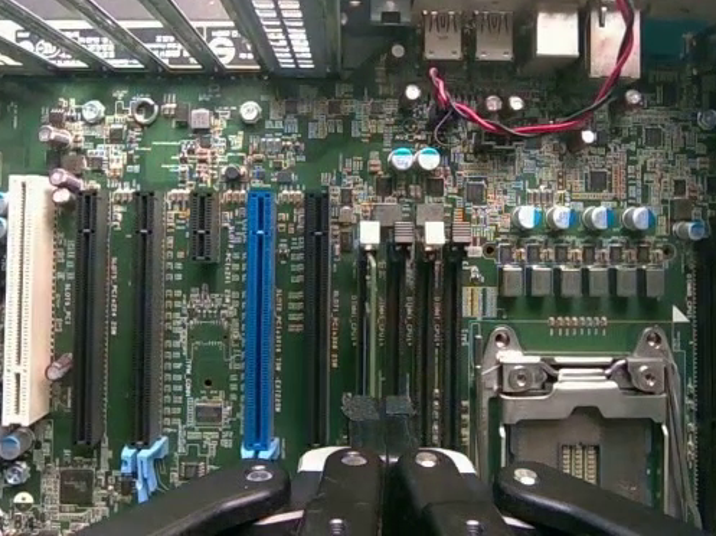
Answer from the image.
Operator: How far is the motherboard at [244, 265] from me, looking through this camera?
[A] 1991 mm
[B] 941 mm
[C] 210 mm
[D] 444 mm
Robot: [C] 210 mm
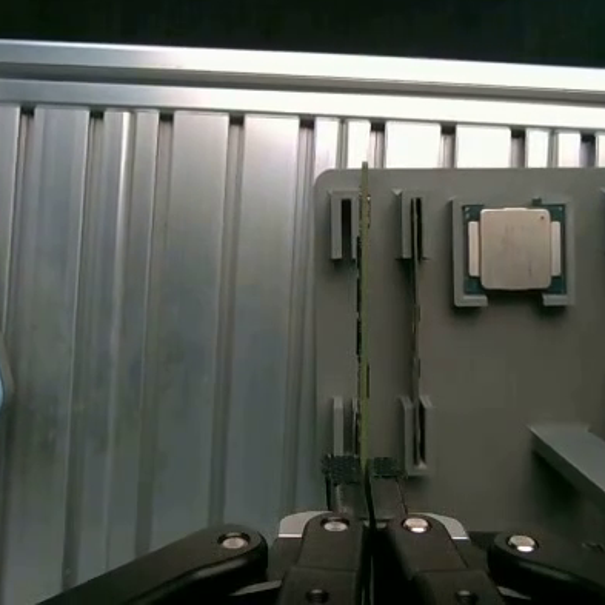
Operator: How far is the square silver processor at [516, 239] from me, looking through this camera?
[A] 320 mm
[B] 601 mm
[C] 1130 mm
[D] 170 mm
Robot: [A] 320 mm
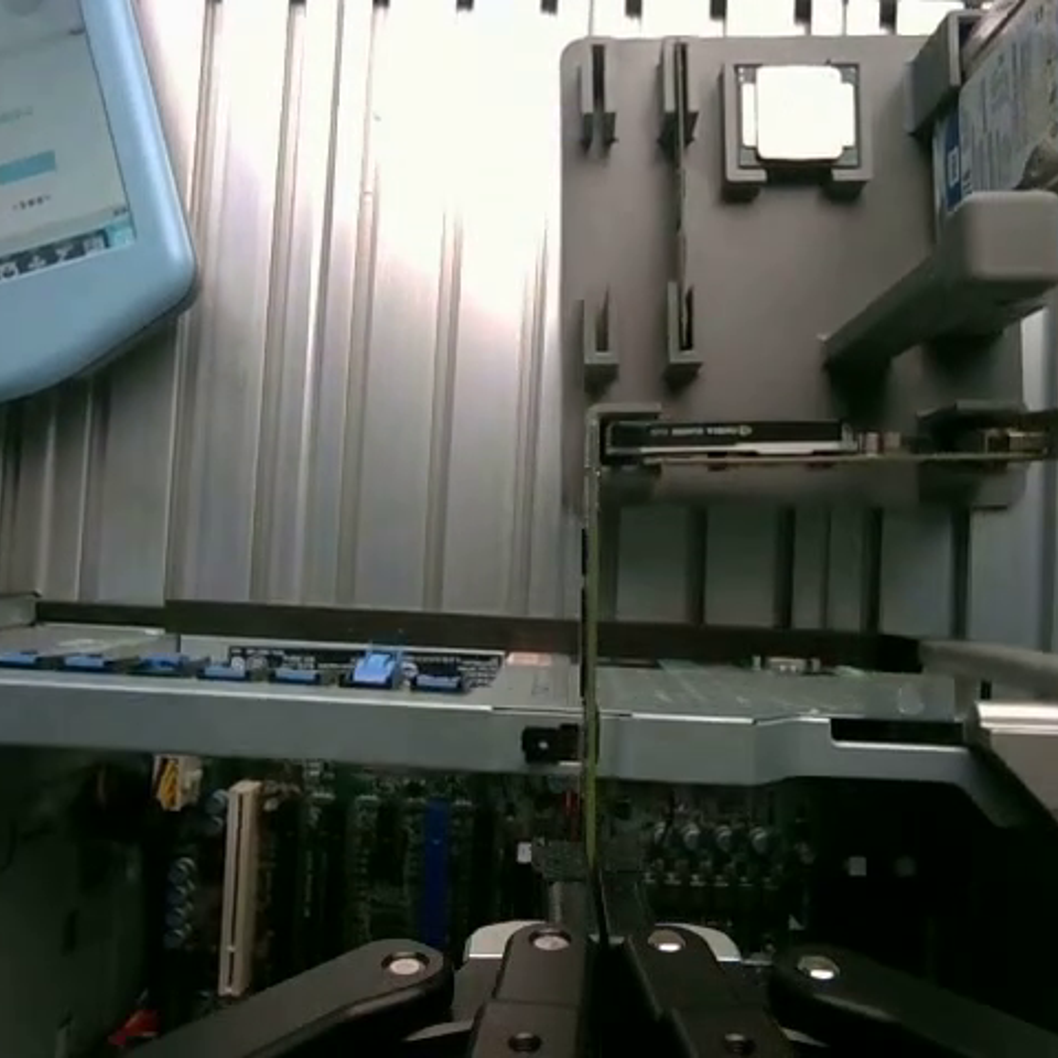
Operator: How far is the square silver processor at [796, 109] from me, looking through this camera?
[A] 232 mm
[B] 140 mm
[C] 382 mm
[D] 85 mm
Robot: [C] 382 mm
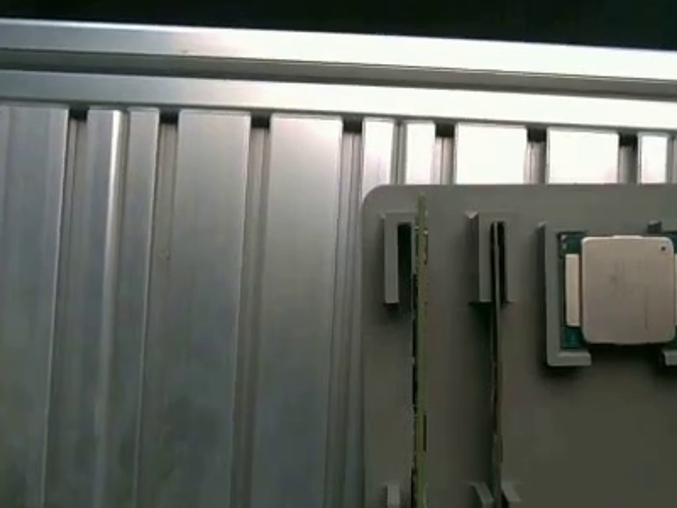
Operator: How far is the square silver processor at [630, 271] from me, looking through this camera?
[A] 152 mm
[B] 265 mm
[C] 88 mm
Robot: [B] 265 mm
